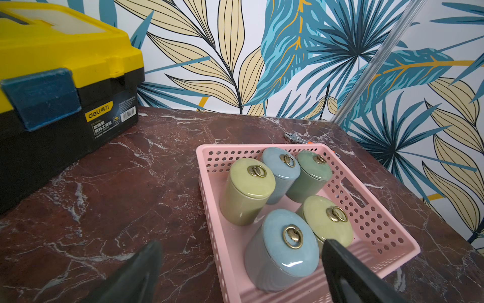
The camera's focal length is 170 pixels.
<question>If the basket at (384, 245) were shoved to the right across the picture, would it head toward the edge or the middle?
[A] the middle
[B] the edge</question>
<answer>B</answer>
<question>Swiping the light blue tea canister at (281, 258) toward the gripper: left or right, from the camera's view?
[A] left
[B] right</question>
<answer>A</answer>
<question>Scanning the photo from top to bottom, do you reach the light blue tea canister at (281, 258) after the yellow-green canister at (249, 187)?
[A] yes
[B] no</question>
<answer>A</answer>
<question>Sliding the camera sideways to get the yellow toolbox at (73, 68) out of the shot quickest, which way should it move, right or left?
[A] left
[B] right</question>
<answer>B</answer>
